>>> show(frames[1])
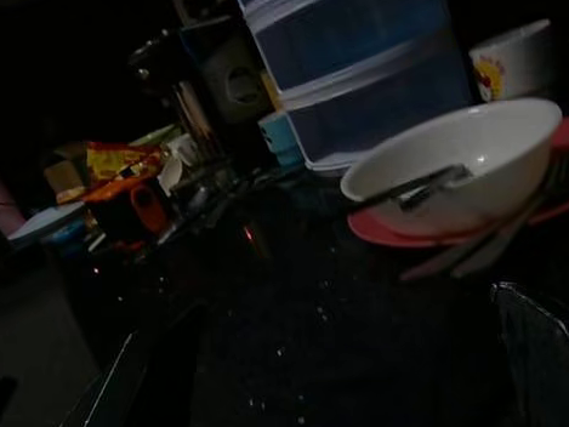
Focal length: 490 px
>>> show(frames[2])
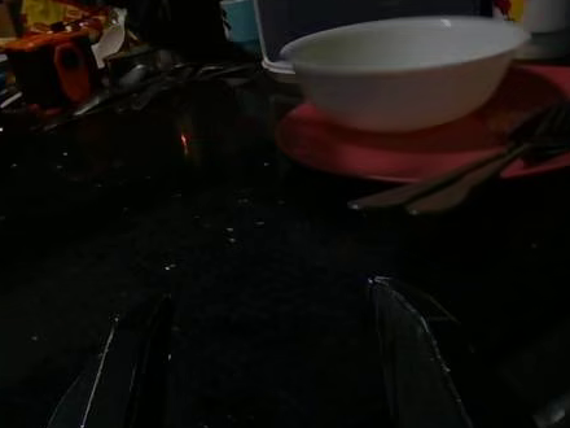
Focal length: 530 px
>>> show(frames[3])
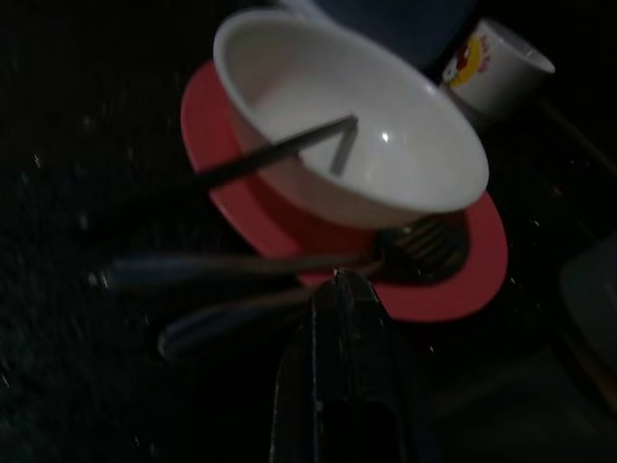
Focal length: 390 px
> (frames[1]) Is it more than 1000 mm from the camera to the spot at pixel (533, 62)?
Nope.
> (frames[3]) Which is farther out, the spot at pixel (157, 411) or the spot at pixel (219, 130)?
The spot at pixel (219, 130).
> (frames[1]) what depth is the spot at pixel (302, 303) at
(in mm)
336 mm.
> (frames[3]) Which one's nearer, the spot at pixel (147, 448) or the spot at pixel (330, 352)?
The spot at pixel (330, 352).
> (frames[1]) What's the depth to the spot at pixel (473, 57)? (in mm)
546 mm.
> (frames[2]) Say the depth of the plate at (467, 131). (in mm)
339 mm.
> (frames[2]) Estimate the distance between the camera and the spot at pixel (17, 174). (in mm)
424 mm.
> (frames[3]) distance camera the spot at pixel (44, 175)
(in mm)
151 mm.
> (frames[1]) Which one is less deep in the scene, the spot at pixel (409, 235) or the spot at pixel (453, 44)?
The spot at pixel (409, 235).
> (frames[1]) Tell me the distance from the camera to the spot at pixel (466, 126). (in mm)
427 mm.
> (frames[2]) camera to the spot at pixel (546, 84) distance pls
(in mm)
371 mm.
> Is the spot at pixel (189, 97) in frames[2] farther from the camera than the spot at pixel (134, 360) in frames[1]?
Yep.
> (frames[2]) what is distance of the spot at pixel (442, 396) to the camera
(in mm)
79 mm.
